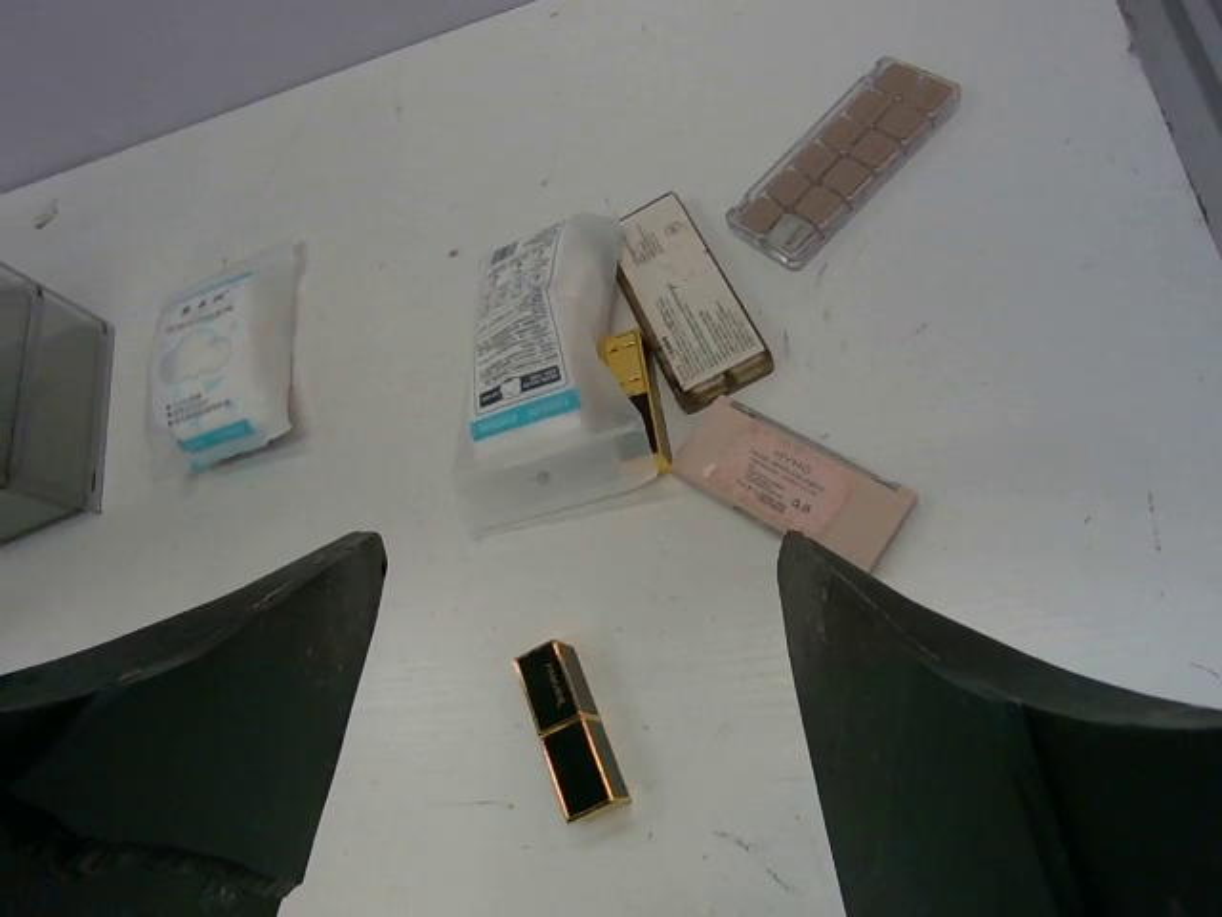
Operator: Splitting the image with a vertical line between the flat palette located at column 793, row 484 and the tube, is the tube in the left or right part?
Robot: left
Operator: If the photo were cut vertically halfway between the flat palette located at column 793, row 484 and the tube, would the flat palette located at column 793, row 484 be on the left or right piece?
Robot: right
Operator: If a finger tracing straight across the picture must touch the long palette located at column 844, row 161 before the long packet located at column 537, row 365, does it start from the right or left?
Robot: right
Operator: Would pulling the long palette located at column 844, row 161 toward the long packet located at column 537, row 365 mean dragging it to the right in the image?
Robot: no
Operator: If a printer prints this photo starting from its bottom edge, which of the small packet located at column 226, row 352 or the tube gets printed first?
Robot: the tube
